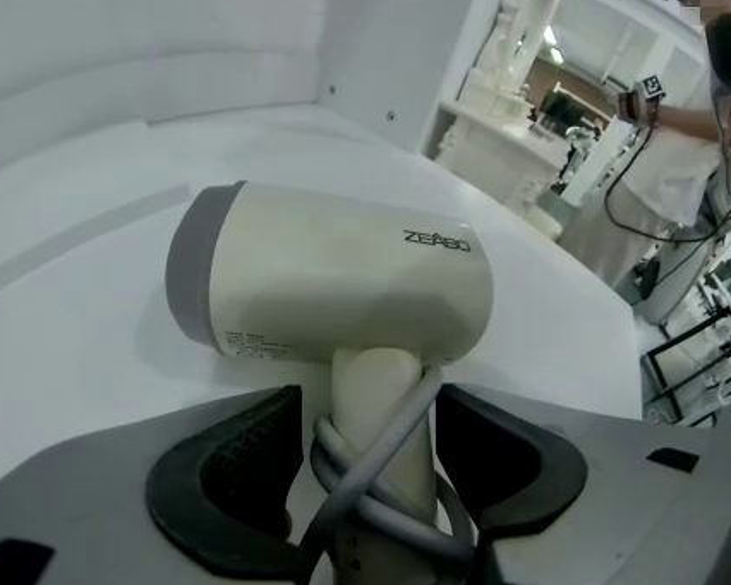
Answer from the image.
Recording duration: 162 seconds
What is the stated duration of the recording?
162 seconds
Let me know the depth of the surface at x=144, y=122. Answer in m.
0.216
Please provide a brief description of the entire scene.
A pale hair dryer with a grey end lies on a white surface, its cord wrapped around the handle, which is positioned between two black gripper fingers. In the background on the right, a person's arm is partly visible with a device bearing a square black-and-white marker, alongside cables and assorted furnishings.
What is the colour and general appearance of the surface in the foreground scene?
It is a smooth, plain white surface.
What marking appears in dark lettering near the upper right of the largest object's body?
The word "ZEABO"
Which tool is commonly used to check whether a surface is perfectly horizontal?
A spirit level
